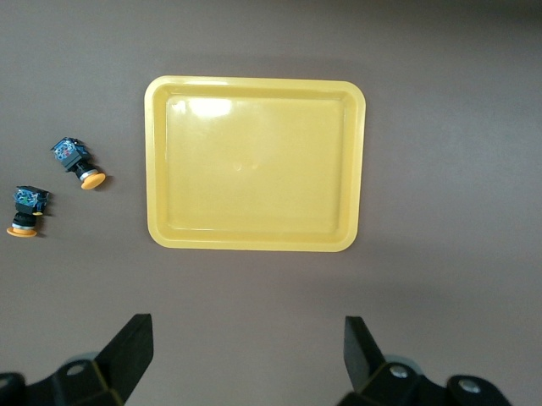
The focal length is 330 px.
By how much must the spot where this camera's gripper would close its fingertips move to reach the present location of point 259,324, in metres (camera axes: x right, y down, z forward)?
(-0.013, 0.151, 0.410)

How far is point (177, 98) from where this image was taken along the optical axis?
20.34 inches

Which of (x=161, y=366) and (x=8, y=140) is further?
(x=161, y=366)

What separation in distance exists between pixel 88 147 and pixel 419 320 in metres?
0.633

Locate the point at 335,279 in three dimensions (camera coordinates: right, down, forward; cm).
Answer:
(10.7, 12.9, 56.2)

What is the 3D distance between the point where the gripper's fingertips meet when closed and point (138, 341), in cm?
5.4

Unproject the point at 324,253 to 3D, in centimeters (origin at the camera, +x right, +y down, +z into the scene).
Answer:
(8.7, 8.3, 55.5)

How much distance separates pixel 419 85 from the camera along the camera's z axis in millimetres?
517

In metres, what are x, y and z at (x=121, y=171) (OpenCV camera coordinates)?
(-0.248, -0.054, 0.534)

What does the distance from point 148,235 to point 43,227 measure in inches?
6.97

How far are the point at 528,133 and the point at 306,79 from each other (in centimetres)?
37.4

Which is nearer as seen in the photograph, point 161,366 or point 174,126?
point 174,126

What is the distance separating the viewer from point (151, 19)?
1.639 feet

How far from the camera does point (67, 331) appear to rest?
57.3 centimetres

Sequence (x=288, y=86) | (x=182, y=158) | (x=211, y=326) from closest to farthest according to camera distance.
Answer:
(x=288, y=86) < (x=182, y=158) < (x=211, y=326)

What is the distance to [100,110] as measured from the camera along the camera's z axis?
51.9cm

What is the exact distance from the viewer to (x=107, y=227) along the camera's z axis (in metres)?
0.547

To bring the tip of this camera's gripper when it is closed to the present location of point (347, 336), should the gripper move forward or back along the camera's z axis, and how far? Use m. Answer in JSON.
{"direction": "back", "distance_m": 0.022}

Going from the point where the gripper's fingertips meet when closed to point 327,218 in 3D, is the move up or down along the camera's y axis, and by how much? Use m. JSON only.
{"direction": "up", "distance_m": 0.036}

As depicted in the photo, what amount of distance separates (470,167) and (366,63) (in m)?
0.241

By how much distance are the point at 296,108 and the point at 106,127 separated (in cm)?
30.7

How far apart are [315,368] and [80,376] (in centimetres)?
55.9

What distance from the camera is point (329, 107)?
521mm

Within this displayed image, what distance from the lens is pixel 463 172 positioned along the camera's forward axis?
0.538 meters

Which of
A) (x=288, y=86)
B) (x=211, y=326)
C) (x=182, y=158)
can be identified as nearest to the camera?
(x=288, y=86)

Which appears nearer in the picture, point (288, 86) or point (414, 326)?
point (288, 86)

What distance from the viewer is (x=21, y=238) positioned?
54.8cm
